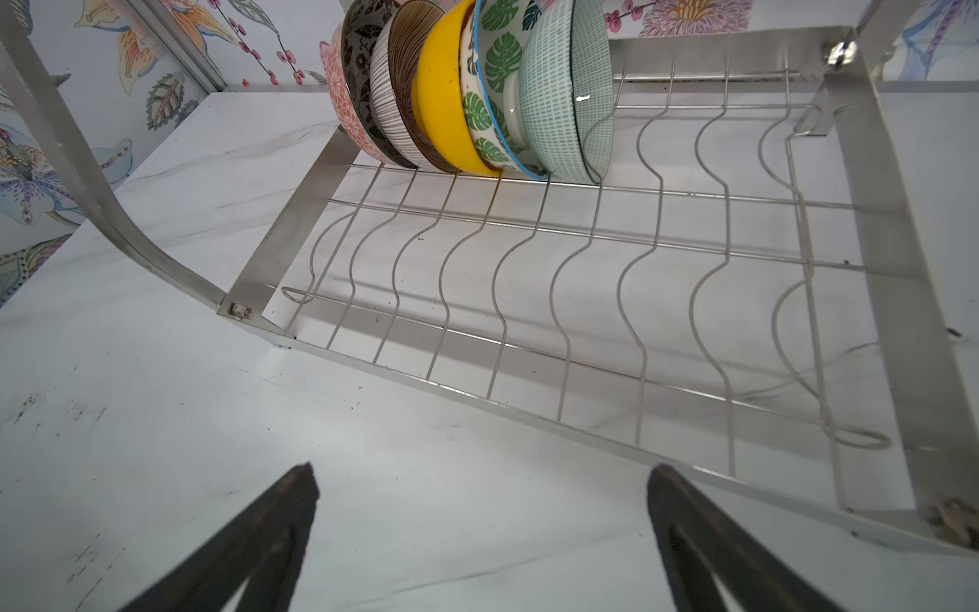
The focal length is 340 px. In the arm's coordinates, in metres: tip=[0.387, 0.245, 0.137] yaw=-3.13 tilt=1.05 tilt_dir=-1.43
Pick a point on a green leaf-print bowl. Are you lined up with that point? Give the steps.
Green leaf-print bowl: at (505, 22)
Where the gripper would land if it went straight down: (524, 510)
Error right in the picture ≈ 0.014 m, after correcting for the viewing angle (in raw pixels, the point is left of the landing spot)
Error up in the picture ≈ 0.277 m
Picture right, in the arm's axes = (cos(yaw), sin(yaw)) = (cos(-3.13), sin(-3.13)) = (-1.000, -0.012)
Picture up, in the arm's axes = (-sin(yaw), cos(yaw)) = (0.012, -1.000)
Move = error right × picture right + error up × picture up = 0.014 × (-1.000, -0.012) + 0.277 × (0.012, -1.000) = (-0.011, -0.277) m
Target = tip + move = (0.387, 0.245) + (-0.011, -0.277) = (0.376, -0.032) m
Distance to move = √((-0.011)² + (-0.277)²) = 0.277 m
Lined up (within 0.02 m)? 0.277 ≥ 0.02, so no
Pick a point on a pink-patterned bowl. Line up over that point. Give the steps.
Pink-patterned bowl: at (352, 124)
Where the gripper would land if it went straight down: (524, 510)
Error right in the picture ≈ -0.102 m
Error up in the picture ≈ 0.223 m
Picture right, in the arm's axes = (cos(yaw), sin(yaw)) = (cos(-3.13), sin(-3.13)) = (-1.000, -0.012)
Picture up, in the arm's axes = (-sin(yaw), cos(yaw)) = (0.012, -1.000)
Move = error right × picture right + error up × picture up = -0.102 × (-1.000, -0.012) + 0.223 × (0.012, -1.000) = (0.105, -0.222) m
Target = tip + move = (0.387, 0.245) + (0.105, -0.222) = (0.492, 0.023) m
Distance to move = √(0.105² + (-0.222)²) = 0.246 m
Lined up before the move (within 0.02 m)? 0.246 ≥ 0.02, so no
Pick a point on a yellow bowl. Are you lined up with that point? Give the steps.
Yellow bowl: at (436, 79)
Where the gripper would land if it went straight down: (524, 510)
Error right in the picture ≈ -0.031 m
Error up in the picture ≈ 0.214 m
Picture right, in the arm's axes = (cos(yaw), sin(yaw)) = (cos(-3.13), sin(-3.13)) = (-1.000, -0.012)
Picture up, in the arm's axes = (-sin(yaw), cos(yaw)) = (0.012, -1.000)
Move = error right × picture right + error up × picture up = -0.031 × (-1.000, -0.012) + 0.214 × (0.012, -1.000) = (0.034, -0.214) m
Target = tip + move = (0.387, 0.245) + (0.034, -0.214) = (0.421, 0.031) m
Distance to move = √(0.034² + (-0.214)²) = 0.217 m
Lined up (within 0.02 m)? 0.217 ≥ 0.02, so no
